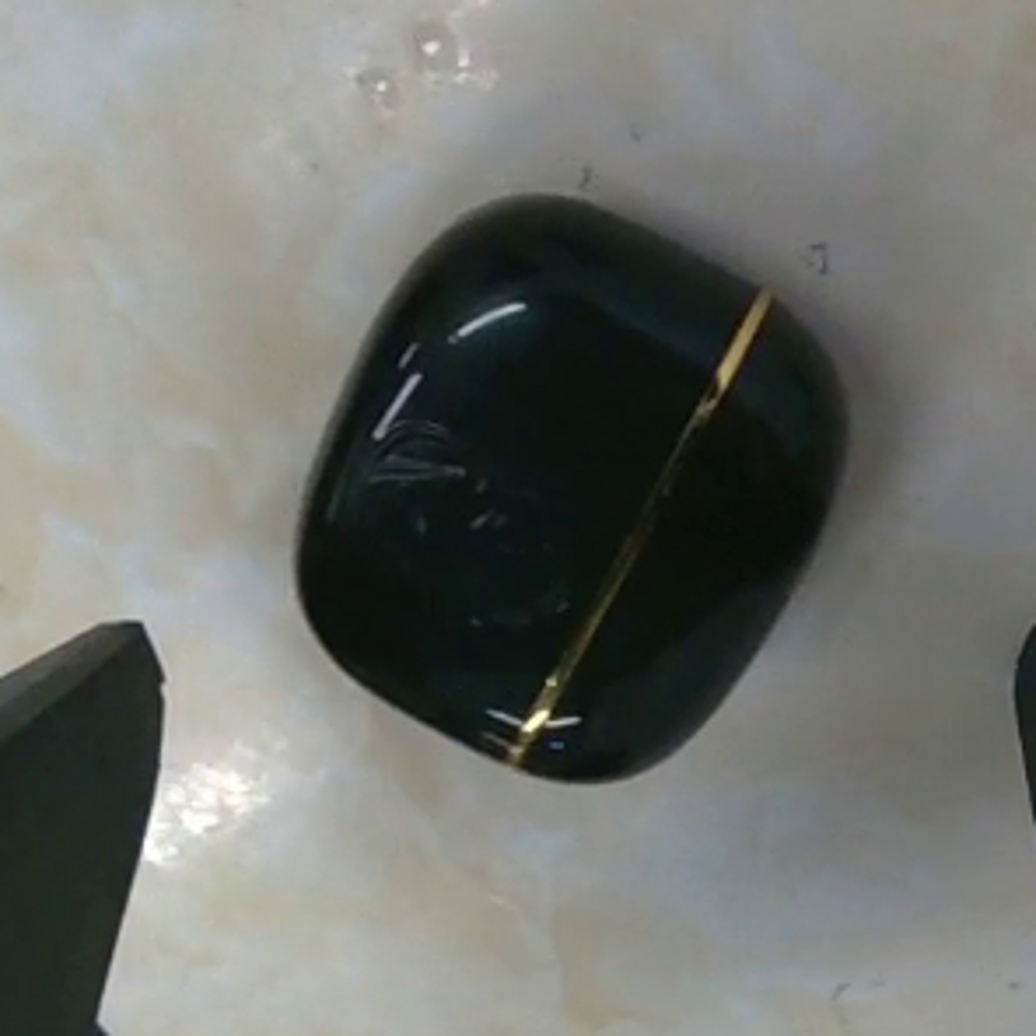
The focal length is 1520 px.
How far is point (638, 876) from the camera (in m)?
0.172
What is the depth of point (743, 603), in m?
0.135
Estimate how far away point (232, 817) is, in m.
0.181
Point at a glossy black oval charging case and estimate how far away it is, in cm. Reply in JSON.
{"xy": [579, 460], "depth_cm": 13.1}
